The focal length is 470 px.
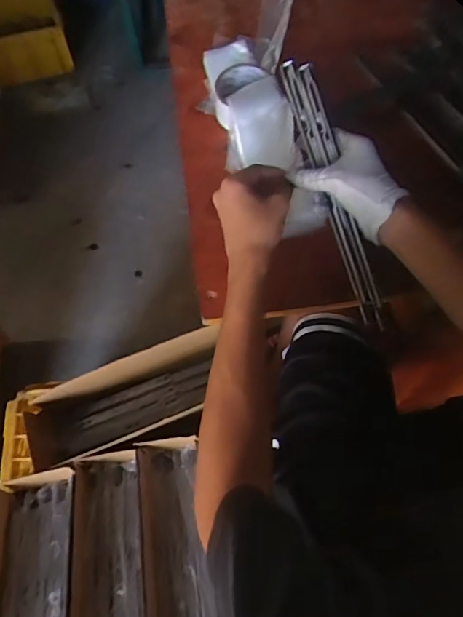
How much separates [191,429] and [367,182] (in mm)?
379

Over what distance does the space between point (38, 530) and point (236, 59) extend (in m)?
0.712

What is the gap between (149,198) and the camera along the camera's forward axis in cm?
146.0

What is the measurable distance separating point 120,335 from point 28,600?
712 mm

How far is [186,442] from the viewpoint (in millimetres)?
635

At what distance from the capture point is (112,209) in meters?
1.487

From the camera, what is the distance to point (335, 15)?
0.830 metres

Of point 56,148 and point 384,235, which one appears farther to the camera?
point 56,148

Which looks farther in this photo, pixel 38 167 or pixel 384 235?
pixel 38 167

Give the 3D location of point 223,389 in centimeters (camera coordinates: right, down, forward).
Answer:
(-0.7, 7.0, 40.4)

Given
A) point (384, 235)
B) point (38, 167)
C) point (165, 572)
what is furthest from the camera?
point (38, 167)

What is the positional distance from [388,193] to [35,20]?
77.49 inches

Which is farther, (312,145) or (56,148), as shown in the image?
(56,148)

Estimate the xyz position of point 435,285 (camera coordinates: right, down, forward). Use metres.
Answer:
(0.224, -0.025, 0.516)

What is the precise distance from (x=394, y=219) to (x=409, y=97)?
28.6 centimetres

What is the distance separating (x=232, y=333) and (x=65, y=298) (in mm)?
1037

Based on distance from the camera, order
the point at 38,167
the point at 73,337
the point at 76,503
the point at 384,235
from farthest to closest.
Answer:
the point at 38,167
the point at 73,337
the point at 76,503
the point at 384,235

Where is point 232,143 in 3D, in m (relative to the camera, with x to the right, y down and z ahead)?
(0.001, -0.217, 0.619)

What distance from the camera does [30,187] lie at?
4.777 feet

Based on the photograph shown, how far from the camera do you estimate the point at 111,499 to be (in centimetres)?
65.8

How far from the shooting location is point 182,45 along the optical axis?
30.77 inches

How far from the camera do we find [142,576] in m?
0.592

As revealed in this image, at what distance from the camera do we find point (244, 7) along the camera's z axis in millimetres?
793
